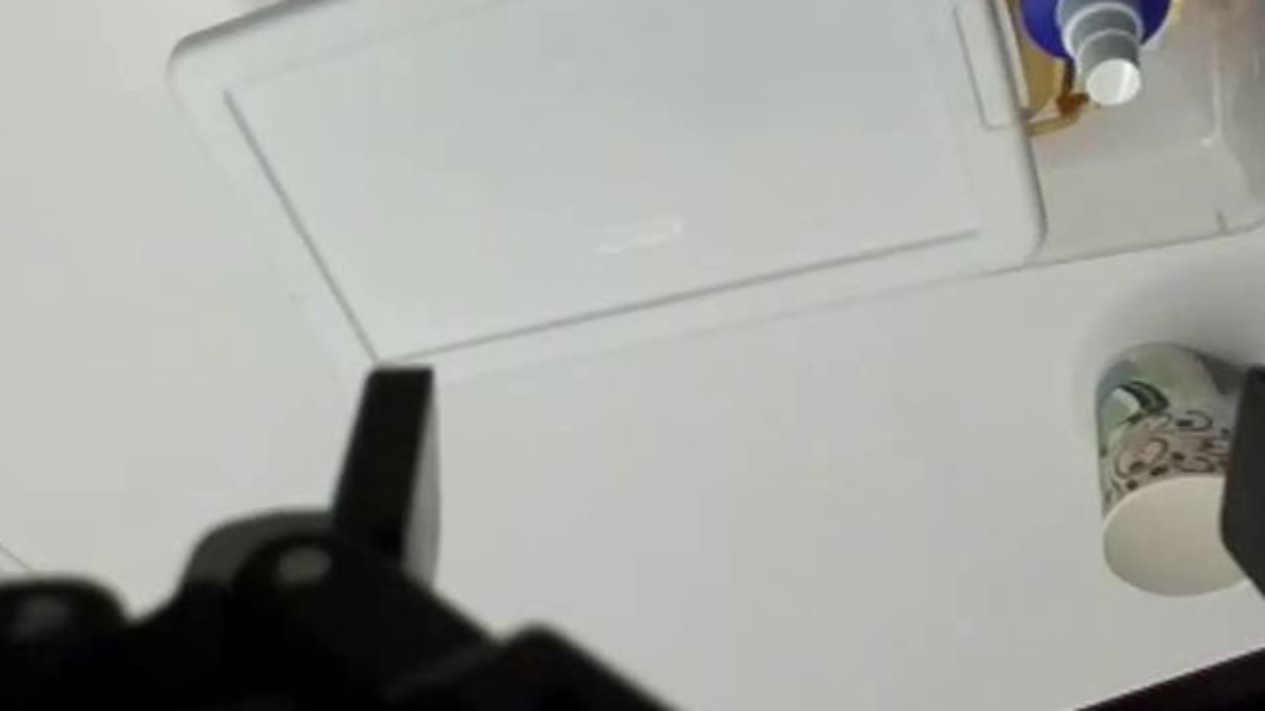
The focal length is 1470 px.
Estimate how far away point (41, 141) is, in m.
0.782
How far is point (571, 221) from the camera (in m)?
0.629
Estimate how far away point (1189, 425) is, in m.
0.718
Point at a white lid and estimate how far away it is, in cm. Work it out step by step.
Position in the image: (643, 127)
Edges: (261, 224), (997, 33)
Apparent size = √((997 - 261)² + (224 - 33)²) = 760 px
Real size ≈ 31.7 cm
Distance from the camera = focal length × real size / apparent size = 1470 × 31.7 / 760 = 61.3 cm
